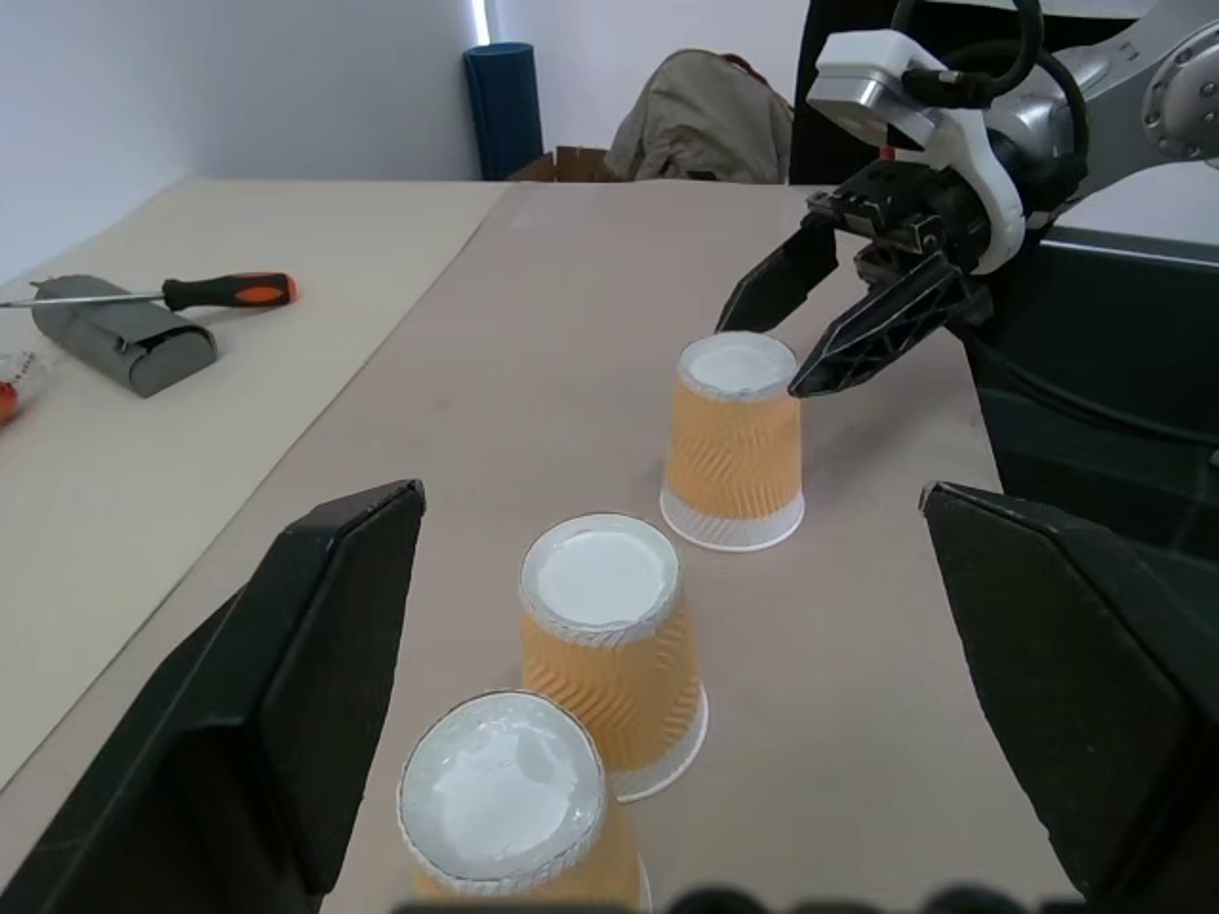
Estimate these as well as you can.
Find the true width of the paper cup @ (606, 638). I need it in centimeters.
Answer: The paper cup @ (606, 638): about 5.6 centimeters.
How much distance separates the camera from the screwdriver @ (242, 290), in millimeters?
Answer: The depth is 559 millimeters.
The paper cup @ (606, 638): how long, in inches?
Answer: I'd guess 4.0 inches.
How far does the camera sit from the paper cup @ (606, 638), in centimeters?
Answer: The camera is 22.2 centimeters from the paper cup @ (606, 638).
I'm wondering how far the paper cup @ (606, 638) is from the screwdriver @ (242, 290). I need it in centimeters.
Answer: They're about 47.0 centimeters apart.
